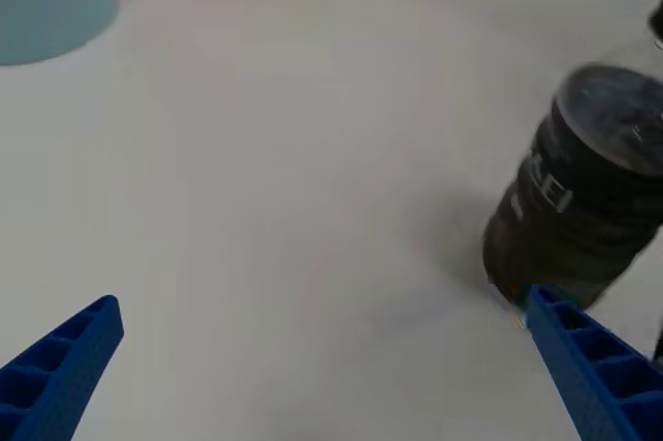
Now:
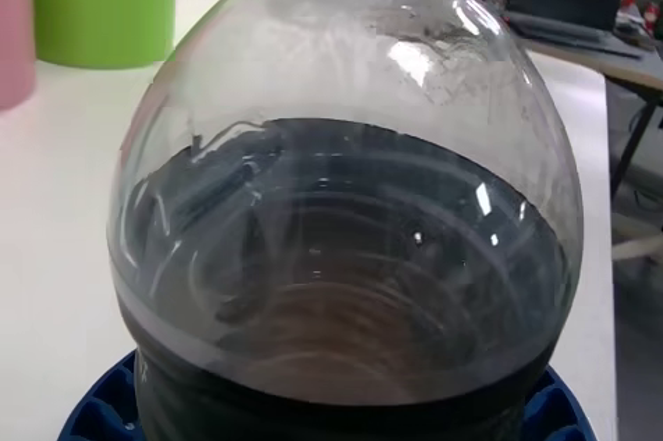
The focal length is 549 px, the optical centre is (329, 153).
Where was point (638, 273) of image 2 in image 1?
out of view
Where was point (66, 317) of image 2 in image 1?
[319, 115]
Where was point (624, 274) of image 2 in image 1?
out of view
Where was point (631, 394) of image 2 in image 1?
out of view
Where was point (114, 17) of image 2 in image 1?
out of view
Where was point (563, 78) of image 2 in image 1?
out of view
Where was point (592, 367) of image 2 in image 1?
out of view
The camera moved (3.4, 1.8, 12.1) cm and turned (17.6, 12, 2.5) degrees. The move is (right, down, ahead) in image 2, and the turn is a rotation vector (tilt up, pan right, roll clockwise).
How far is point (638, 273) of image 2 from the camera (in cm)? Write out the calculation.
Same point in image 1: out of view, so can't triangulate
Depth by eye ≈ 201.8 cm
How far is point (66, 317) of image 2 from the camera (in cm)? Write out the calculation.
Same point in image 1: (319, 115)
Lens distortion: small
With the camera's turn undone = (319, 115) rotated by (-17.6, -12, -2.5) degrees = (201, 291)
Parallax in x = 201 - 66 = 135 px
Pixels from centre = 201 - 329 = -128 px
Depth = (focal length · move right - pixels from centre · move ahead) / parallax = (549 · 3.4 - (-128) · 12.1) / 135 = (1866.6 - (-1548.8)) / 135 = 3415.4 / 135 = 25.3 cm
